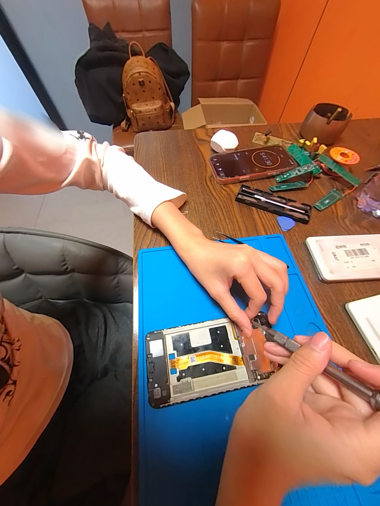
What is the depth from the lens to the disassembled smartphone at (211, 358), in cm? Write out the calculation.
Opposite edges: (148, 397), (278, 367)
True span across the line of sight ≈ 15.0 cm
Span in pixels = sqrt((278 - 148)^2 + (397 - 367)^2) = 133 px
Focal length ≈ 180 px
Distance from the camera = focal length * true span / span in pixels = 180 * 15.0 / 133 = 20.3 cm
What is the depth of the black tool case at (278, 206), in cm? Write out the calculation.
Opposite edges: (236, 194), (310, 216)
True span across the line of sight ≈ 13.7 cm
Span in pixels = sqrt((310 - 236)^2 + (216 - 194)^2) = 77 px
Distance from the camera = focal length * true span / span in pixels = 180 * 13.7 / 77 = 32.0 cm
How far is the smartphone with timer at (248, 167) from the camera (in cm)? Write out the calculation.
Opposite edges: (212, 172), (293, 158)
True span across the line of sight ≈ 16.8 cm
Span in pixels = sqrt((293 - 212)^2 + (172 - 158)^2) = 82 px
Distance from the camera = focal length * true span / span in pixels = 180 * 16.8 / 82 = 36.9 cm
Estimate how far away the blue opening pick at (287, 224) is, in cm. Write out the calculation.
Opposite edges: (277, 223), (295, 223)
True span across the line of sight ≈ 3.1 cm
Span in pixels = 295 - 277 = 18 px
Distance from the camera = focal length * true span / span in pixels = 180 * 3.1 / 18 = 31.0 cm
